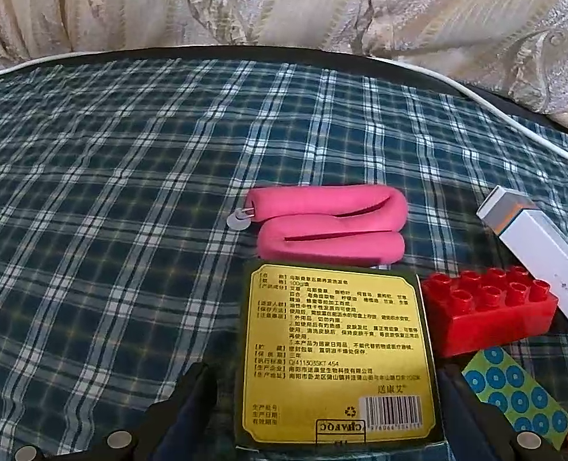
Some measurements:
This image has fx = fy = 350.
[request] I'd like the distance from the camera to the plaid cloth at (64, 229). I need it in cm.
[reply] 17.1 centimetres.
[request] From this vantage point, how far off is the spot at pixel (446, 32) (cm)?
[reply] 27.1 centimetres.
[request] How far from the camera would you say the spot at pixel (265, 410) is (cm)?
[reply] 8.3 centimetres.
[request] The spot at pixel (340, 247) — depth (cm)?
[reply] 14.8 centimetres.
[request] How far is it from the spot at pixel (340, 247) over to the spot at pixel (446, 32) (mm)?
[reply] 265 millimetres.
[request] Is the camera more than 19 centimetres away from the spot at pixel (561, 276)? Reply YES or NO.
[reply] NO.
